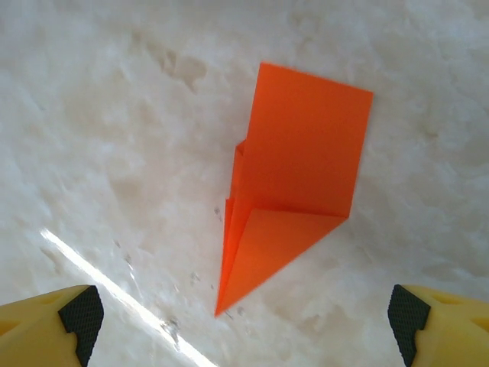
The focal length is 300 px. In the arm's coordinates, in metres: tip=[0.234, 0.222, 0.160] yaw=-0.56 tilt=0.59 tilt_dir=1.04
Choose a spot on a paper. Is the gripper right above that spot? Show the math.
Paper: pixel (294, 177)
Going straight down, the gripper lands at: (248, 259)
Offset right in the image: about 0.036 m
Offset up in the image: about 0.061 m
Image right, in the arm's axes = (cos(yaw), sin(yaw)) = (cos(-0.56), sin(-0.56)) = (0.847, -0.531)
Image up, in the arm's axes = (-sin(yaw), cos(yaw)) = (0.531, 0.847)
Move = offset right * image right + offset up * image up = 0.036 * (0.847, -0.531) + 0.061 * (0.531, 0.847) = (0.063, 0.033) m
Target = tip + move = (0.234, 0.222) + (0.063, 0.033) = (0.297, 0.255) m
Length of the move = sqrt(0.063^2 + 0.033^2) = 0.071 m
Lined up (within 0.02 m)? 0.071 >= 0.02, so no
